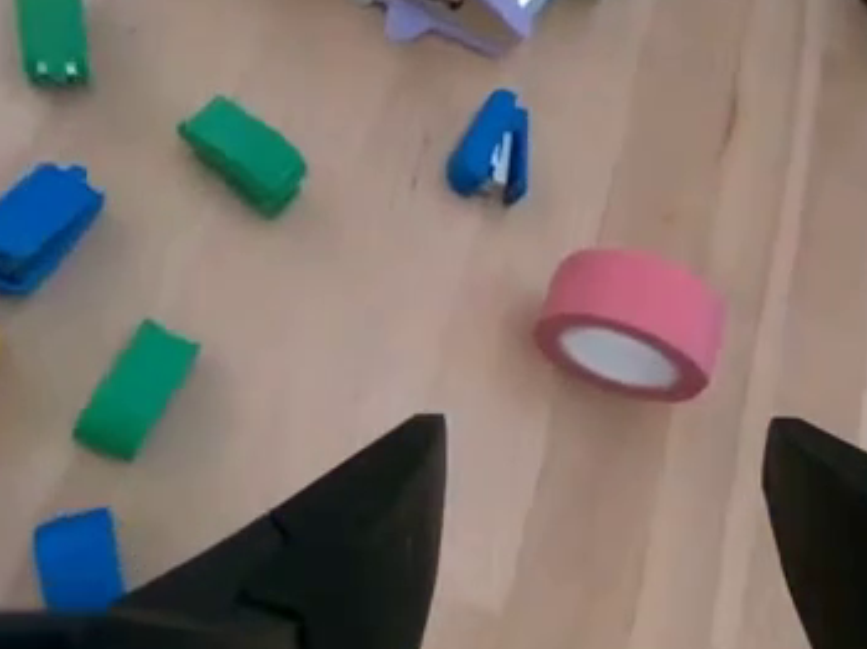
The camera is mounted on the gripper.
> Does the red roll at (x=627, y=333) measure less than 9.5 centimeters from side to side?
Yes.
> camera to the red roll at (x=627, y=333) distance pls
248 millimeters.
